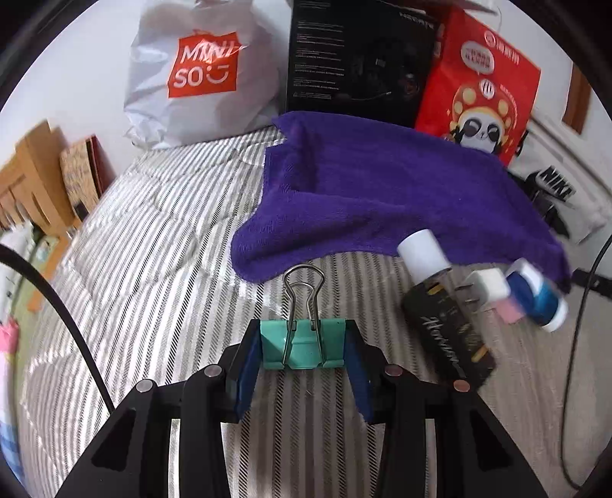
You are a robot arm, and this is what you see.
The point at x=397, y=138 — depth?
269 millimetres
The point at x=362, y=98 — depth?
272 millimetres
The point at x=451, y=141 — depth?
266 millimetres
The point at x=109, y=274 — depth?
133 millimetres
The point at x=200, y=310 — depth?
123 millimetres
